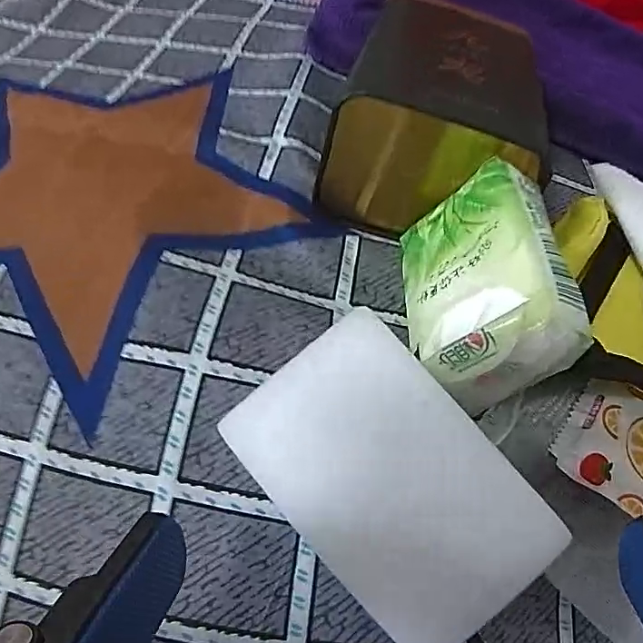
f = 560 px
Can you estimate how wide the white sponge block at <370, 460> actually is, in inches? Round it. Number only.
2

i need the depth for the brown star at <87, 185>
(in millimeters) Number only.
189

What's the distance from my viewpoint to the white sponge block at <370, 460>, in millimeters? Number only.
128

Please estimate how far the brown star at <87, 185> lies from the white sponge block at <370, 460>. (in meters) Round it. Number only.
0.16

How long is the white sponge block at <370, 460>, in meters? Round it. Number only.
0.08

